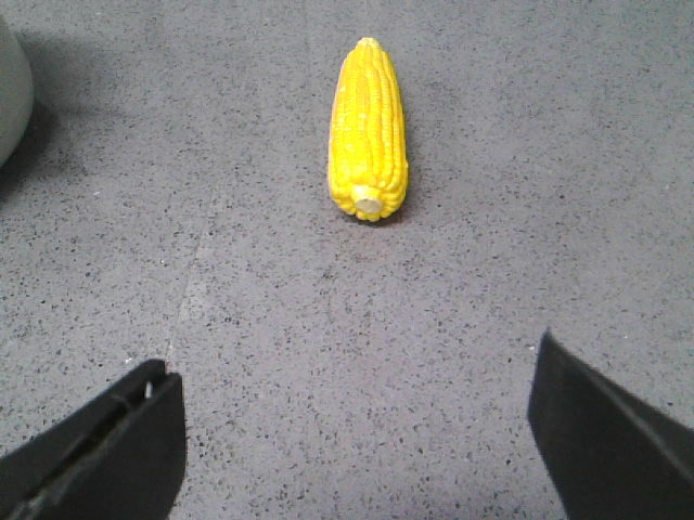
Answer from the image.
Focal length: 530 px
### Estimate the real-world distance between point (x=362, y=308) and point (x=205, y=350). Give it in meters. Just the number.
0.092

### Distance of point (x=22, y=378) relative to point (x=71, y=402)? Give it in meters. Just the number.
0.033

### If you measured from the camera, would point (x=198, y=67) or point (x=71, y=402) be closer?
point (x=71, y=402)

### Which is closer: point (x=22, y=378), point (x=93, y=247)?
point (x=22, y=378)

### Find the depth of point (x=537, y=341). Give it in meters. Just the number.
0.298

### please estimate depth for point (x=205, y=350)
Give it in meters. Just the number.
0.297

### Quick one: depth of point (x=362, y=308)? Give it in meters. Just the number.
0.312

